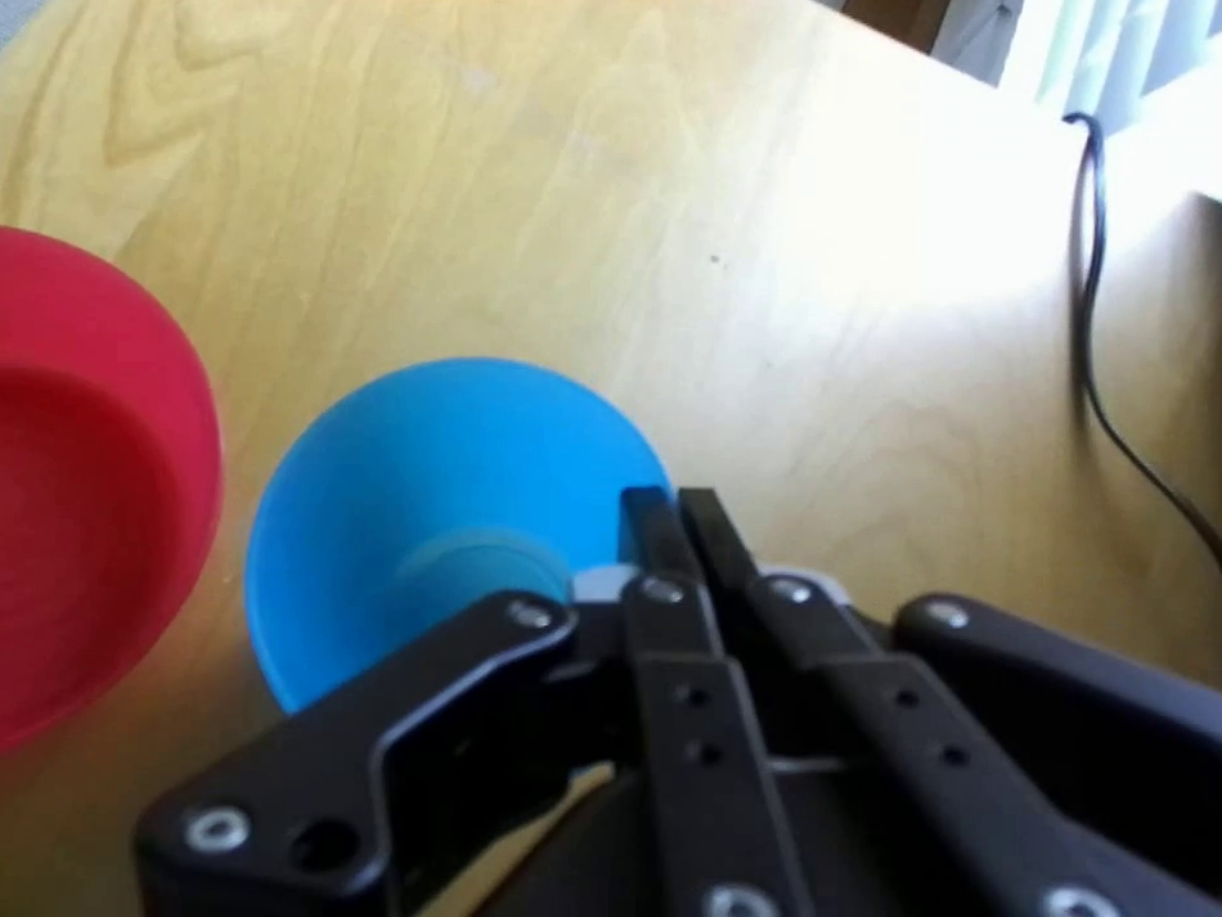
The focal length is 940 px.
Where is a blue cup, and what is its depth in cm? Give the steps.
Location: (439, 503)
Edge pixels: (245, 582), (630, 423)
Span in the image = √((630 − 245)² + (582 − 423)²) = 417 px
True span ≈ 7.6 cm
Depth = focal length × true span ÷ span in the image = 940 × 7.6 ÷ 417 = 17.1 cm
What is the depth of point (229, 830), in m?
0.085
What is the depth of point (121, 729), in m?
0.227
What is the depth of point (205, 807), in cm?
8.7
